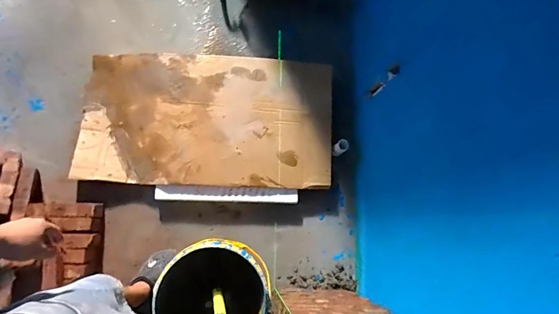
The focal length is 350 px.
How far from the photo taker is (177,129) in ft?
4.191

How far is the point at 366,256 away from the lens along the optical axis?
1.259 metres

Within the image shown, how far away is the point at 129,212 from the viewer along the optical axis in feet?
4.203

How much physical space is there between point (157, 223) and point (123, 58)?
661 millimetres

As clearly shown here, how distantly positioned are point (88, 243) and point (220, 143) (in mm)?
566

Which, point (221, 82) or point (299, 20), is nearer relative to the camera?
point (221, 82)

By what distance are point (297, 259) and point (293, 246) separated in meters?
0.052

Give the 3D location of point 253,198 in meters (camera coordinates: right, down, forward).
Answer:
(-0.098, 0.157, 1.321)

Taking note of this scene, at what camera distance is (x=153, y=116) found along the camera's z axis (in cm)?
128.7

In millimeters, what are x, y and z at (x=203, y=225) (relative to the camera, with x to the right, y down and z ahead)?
(-291, 264, 1331)

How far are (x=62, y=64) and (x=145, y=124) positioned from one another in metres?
0.510

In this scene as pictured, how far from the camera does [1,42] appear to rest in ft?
4.327

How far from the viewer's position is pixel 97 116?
4.267ft

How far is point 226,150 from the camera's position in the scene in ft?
4.289

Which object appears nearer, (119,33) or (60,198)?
(60,198)

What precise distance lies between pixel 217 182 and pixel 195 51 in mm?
578

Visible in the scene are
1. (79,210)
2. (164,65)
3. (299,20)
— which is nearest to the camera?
(79,210)

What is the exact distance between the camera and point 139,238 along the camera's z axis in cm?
128.3

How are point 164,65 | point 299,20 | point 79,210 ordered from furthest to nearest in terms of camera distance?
1. point 299,20
2. point 164,65
3. point 79,210

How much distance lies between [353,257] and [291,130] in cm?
55.9

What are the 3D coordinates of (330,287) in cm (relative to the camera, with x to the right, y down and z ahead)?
(19.3, 49.2, 132.4)

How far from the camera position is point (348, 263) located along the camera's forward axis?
1.363m
